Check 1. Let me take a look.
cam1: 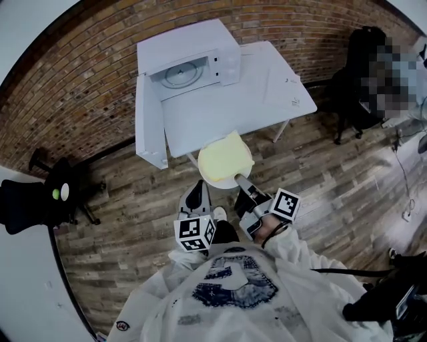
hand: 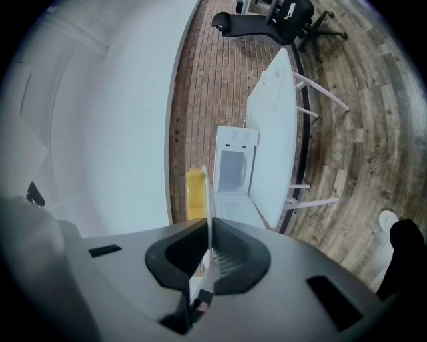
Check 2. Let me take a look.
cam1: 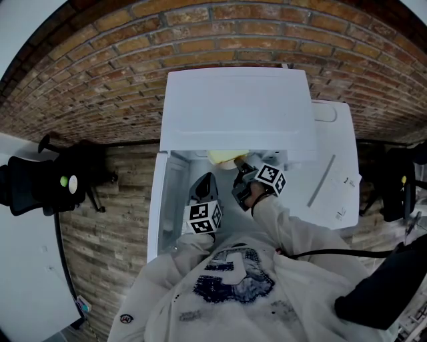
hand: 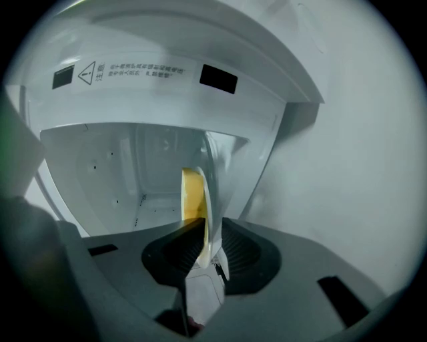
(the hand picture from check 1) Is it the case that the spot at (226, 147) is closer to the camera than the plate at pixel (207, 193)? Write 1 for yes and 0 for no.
0

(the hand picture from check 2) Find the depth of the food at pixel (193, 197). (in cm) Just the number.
11.4

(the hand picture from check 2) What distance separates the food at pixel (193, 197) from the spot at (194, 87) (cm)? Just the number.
10.4

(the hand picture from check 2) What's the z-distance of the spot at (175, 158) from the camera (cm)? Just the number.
31.7

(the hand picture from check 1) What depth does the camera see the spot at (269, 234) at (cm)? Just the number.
6.6

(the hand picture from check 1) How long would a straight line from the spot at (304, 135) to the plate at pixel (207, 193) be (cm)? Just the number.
130.3

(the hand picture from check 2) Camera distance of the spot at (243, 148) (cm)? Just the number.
8.6

